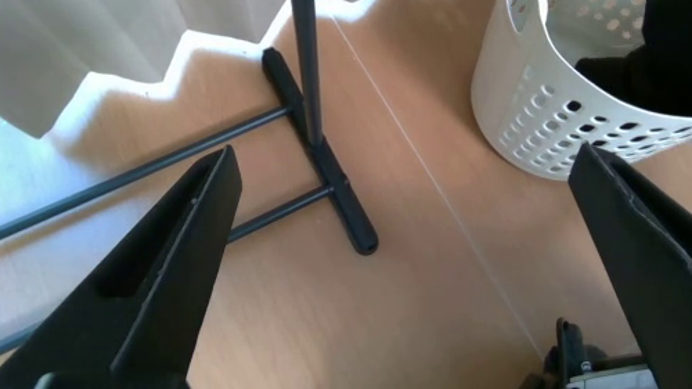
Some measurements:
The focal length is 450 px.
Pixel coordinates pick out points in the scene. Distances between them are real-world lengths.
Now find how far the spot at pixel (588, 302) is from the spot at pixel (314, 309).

About 45.2 centimetres.

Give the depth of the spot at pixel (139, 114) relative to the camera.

About 80.8 centimetres.

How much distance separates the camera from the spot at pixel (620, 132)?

About 53.4 centimetres.

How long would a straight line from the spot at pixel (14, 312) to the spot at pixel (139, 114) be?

About 35.6 centimetres.

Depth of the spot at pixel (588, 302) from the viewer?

About 73.1 centimetres.

